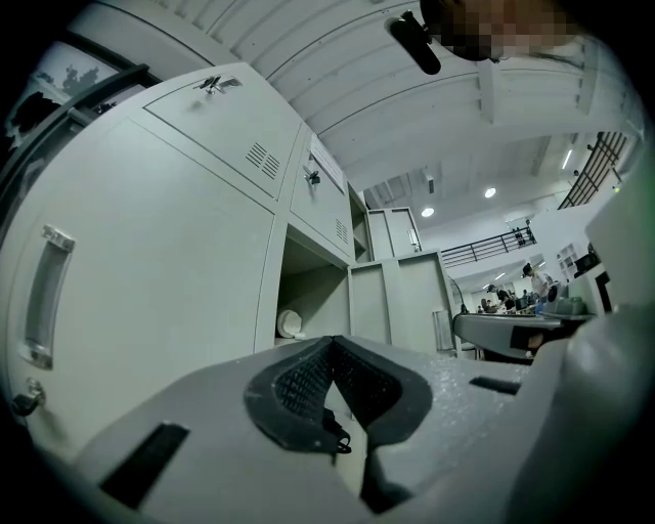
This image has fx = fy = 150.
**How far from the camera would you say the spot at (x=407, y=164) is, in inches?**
52.9 in

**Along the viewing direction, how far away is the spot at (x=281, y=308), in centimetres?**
59.3 cm

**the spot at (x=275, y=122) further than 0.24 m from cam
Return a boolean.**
True

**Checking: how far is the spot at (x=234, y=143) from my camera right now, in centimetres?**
20.0 cm

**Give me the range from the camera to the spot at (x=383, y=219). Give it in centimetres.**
84.3 cm

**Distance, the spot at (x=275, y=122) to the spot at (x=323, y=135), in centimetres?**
141.3 cm

